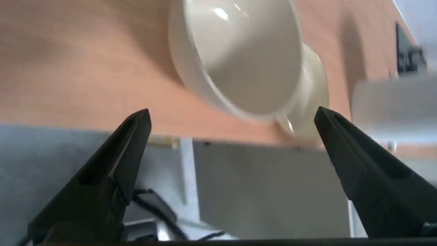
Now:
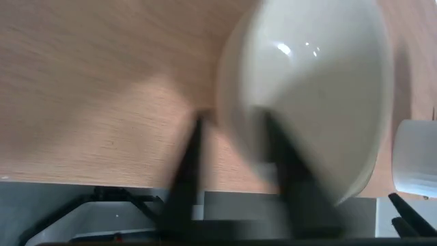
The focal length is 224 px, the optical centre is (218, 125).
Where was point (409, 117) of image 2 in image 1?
[364, 80]
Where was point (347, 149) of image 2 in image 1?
[283, 91]
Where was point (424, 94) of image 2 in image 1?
[377, 59]
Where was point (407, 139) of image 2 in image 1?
[362, 98]
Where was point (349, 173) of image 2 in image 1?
[287, 109]
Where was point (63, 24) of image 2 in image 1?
out of view
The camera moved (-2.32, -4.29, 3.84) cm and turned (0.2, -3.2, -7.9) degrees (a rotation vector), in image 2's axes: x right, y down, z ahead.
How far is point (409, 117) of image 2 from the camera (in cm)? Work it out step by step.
Match in image 1: (364, 80)
Lens distortion: small
With the camera's turn undone = (364, 80) rotated by (-0.2, 3.2, 7.9) degrees = (387, 101)
Disparity in x = 387 - 409 = -22 px
Pixels from centre = 387 - 218 = 169 px
Depth = (focal length * move right - pixels from centre * move ahead) / disparity = (224 * (-2.32) - 169 * 3.84) / (-22) = (-519.68 - 648.96) / (-22) = -1168.64 / (-22) = 53.1 cm
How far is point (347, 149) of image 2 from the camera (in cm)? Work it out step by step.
Match in image 1: (283, 91)
Lens distortion: small
With the camera's turn undone = (283, 91) rotated by (-0.2, 3.2, 7.9) degrees = (301, 101)
Disparity in y = 101 - 149 = -48 px
Pixels from centre = 101 - 125 = -24 px
Depth = (focal length * move down - pixels from centre * move ahead) / disparity = (224 * (-4.29) - (-24) * 3.84) / (-48) = (-960.96 - (-92.16)) / (-48) = -868.8 / (-48) = 18.1 cm
